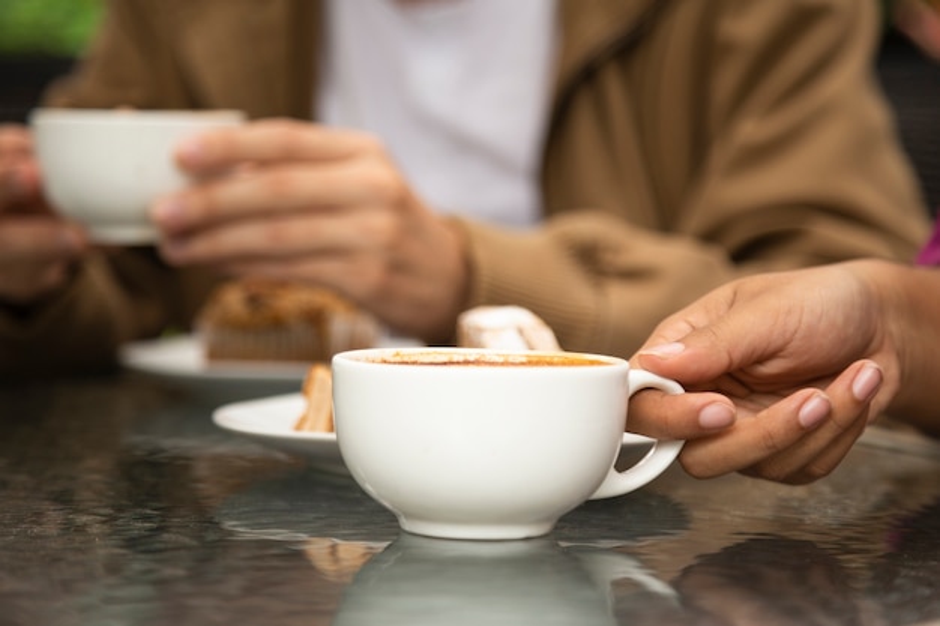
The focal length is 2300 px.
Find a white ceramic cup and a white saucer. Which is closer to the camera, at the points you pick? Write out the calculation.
White ceramic cup: at (488, 434), depth ≈ 69.1 cm
White saucer: at (308, 445), depth ≈ 79.4 cm
Comparison: 69.1 < 79.4
Closer to the camera: white ceramic cup
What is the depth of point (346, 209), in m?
1.105
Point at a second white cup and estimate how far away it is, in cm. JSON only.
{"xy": [114, 164], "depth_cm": 103.8}
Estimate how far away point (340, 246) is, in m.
1.106
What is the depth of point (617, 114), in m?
1.380
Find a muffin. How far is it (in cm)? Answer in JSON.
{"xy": [281, 323], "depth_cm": 119.1}
